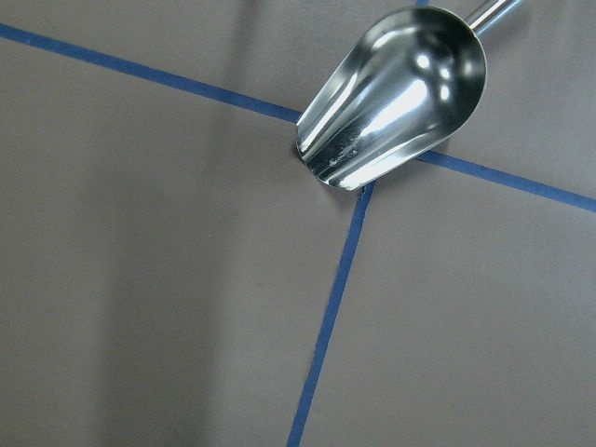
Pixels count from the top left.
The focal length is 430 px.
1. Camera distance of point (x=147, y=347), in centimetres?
About 34.8 cm.
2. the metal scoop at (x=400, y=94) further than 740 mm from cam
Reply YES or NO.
NO
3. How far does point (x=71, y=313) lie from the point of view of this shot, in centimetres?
I'd estimate 34.3 cm.
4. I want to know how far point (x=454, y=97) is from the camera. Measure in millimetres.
I'd say 316 mm.
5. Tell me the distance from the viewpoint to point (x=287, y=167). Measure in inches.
Close to 13.6 in.
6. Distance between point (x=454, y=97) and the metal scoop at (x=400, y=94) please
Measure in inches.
Just about 1.5 in.
